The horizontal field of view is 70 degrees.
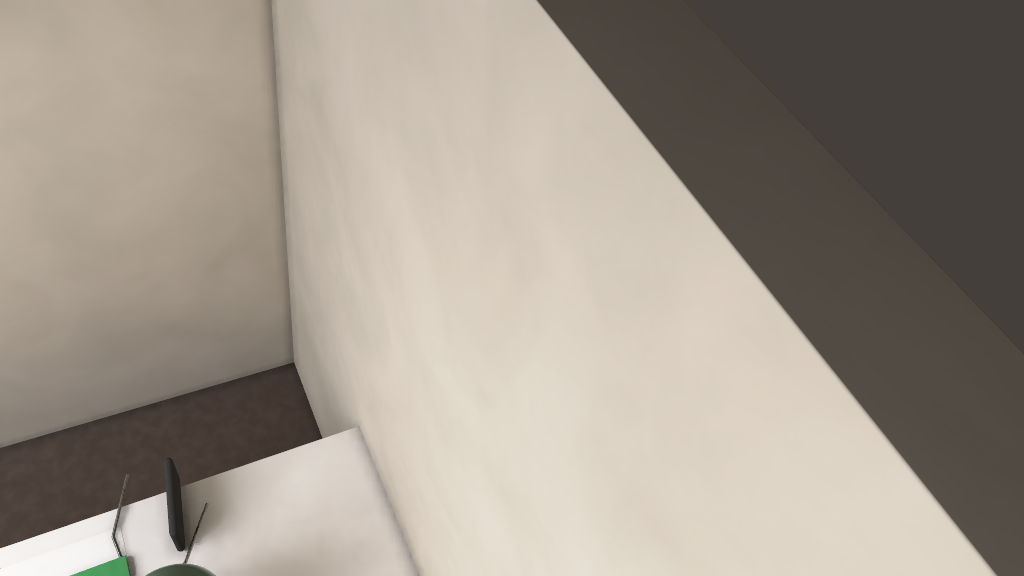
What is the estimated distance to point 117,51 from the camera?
1.654 metres

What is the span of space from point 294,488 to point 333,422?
550mm

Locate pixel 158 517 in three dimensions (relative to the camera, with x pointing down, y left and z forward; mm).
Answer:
(576, 887, 1835)

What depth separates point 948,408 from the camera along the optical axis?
1.667 ft

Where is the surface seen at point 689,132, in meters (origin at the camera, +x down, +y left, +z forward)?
(-0.136, -0.155, 0.640)

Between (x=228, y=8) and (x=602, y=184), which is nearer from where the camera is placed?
(x=602, y=184)

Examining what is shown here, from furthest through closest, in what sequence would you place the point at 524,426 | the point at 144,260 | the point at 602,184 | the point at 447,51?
the point at 144,260 > the point at 524,426 > the point at 447,51 > the point at 602,184

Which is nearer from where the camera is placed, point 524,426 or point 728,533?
point 728,533

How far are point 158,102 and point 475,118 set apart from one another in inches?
48.77

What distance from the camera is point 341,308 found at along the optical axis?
1903 mm

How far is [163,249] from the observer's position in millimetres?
2186

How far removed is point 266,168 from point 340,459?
0.860 metres

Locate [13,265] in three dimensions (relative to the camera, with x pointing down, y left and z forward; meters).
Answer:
(-0.061, 1.351, 1.984)

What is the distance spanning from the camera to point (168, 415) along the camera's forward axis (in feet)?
9.050

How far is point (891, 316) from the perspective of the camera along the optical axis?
55.2cm

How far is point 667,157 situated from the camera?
0.613 meters

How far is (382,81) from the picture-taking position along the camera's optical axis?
3.865 feet

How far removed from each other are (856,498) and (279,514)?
1679mm

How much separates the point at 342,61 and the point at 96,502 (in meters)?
1.996

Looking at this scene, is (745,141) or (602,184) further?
(602,184)

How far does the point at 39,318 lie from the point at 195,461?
2.553 feet

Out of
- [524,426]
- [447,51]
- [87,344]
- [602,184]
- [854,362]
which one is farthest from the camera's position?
[87,344]

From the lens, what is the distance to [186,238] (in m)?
2.194
